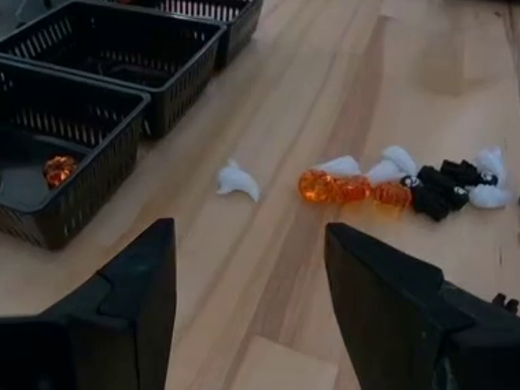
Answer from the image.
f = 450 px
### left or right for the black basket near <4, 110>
left

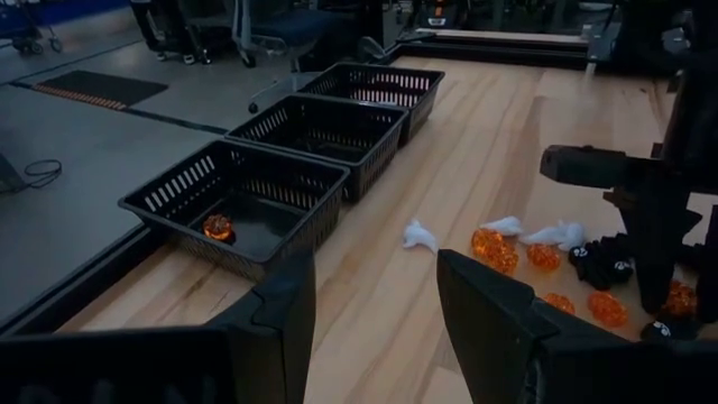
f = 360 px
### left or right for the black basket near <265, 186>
left

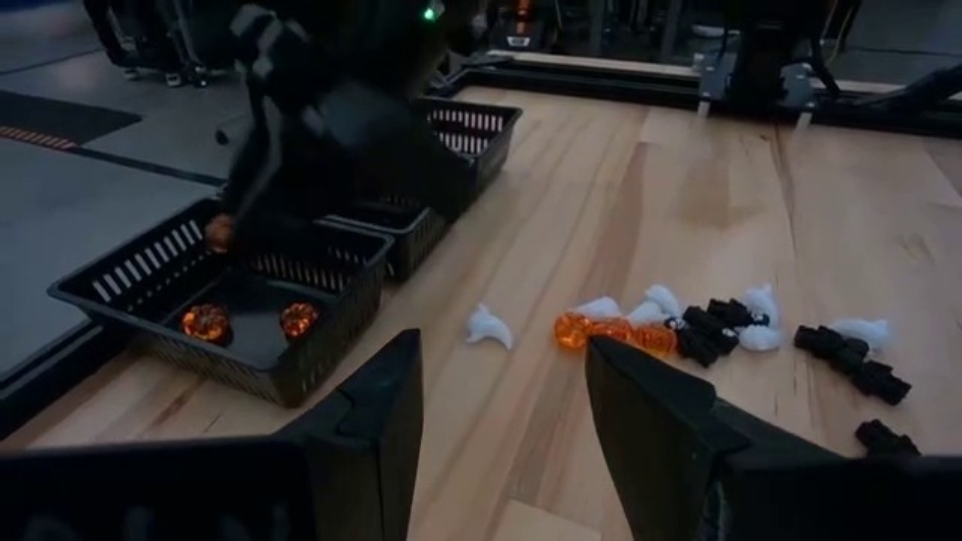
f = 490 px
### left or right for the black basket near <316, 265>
left

